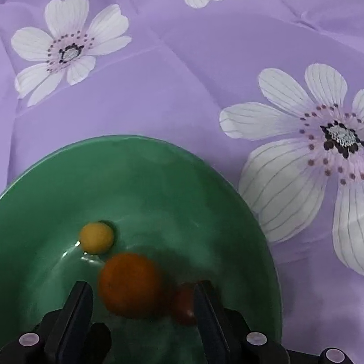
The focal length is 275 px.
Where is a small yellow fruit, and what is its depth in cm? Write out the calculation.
Pixel: (96, 237)
Endpoints: (78, 238), (114, 238)
Apparent span = 114 - 78 = 36 px
True span ~ 2.8 cm
Distance from the camera = focal length * true span / apparent span = 275 * 2.8 / 36 = 21.4 cm
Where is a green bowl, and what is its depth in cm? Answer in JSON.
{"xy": [192, 196], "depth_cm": 16.3}
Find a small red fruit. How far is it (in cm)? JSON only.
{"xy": [183, 304], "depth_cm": 15.4}
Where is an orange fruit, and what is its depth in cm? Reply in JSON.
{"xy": [131, 285], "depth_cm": 15.5}
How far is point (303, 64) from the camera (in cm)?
27.1
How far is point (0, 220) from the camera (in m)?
0.185
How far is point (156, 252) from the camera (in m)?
0.191
